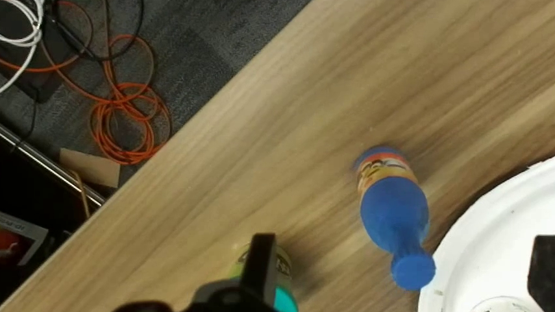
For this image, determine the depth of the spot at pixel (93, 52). 54.0 inches.
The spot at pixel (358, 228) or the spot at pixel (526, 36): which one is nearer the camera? The spot at pixel (526, 36).
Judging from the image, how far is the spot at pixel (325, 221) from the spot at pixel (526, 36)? 6.1 inches.
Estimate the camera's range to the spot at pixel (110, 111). 56.0 inches.
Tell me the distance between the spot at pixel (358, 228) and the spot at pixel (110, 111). 49.5 inches.
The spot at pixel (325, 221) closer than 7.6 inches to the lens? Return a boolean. False
